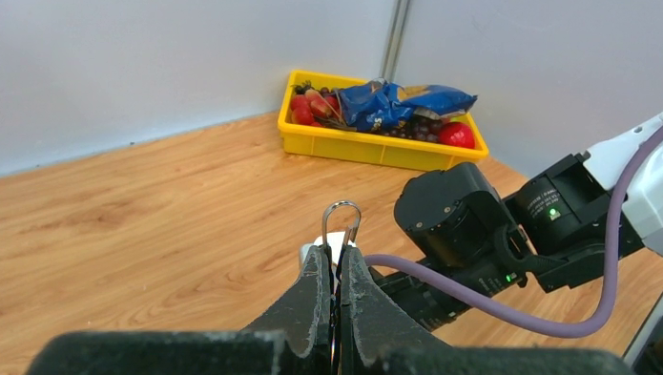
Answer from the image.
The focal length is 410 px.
Does the spot at (123, 186) appear closer to the camera than the spot at (549, 69) in this picture?
Answer:
yes
dist the spot at (341, 109) to the spot at (581, 170)? Answer in millimeters.
Answer:
476mm
Compute the depth difference, the spot at (146, 11) minus the spot at (227, 311). Answer in millimeters.
Answer:
174mm
For this image, determine the depth of the spot at (581, 170). Answer in millimeters.
Answer:
308mm
Please tell me the depth of the spot at (341, 109) as seen from the camera. Answer in millimeters.
Answer:
734mm
Q: distance between the spot at (146, 11) and the spot at (123, 186)? Answer in millimeters.
Answer:
267mm
Tell me the distance between the camera and the spot at (499, 66). Answer in millimeters.
Answer:
843mm
